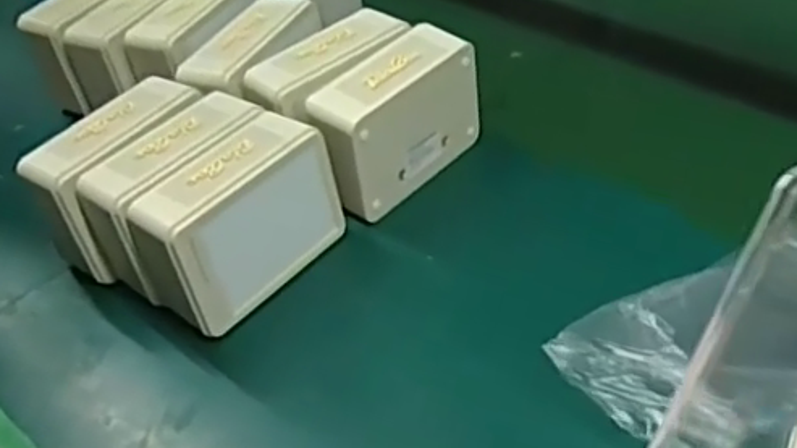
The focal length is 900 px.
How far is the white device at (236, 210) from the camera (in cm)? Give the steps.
Edge pixels: (153, 287), (331, 164)
Physical size ≈ 15.6 cm
Size in pixels = √((331 - 153)² + (287 - 164)²) = 216 px
Depth = focal length · physical size / size in pixels = 900 · 15.6 / 216 = 65.0 cm
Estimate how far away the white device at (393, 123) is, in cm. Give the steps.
Edge pixels: (333, 167), (476, 70)
Physical size ≈ 13.8 cm
Size in pixels = √((476 - 333)² + (167 - 70)²) = 173 px
Depth = focal length · physical size / size in pixels = 900 · 13.8 / 173 = 71.8 cm
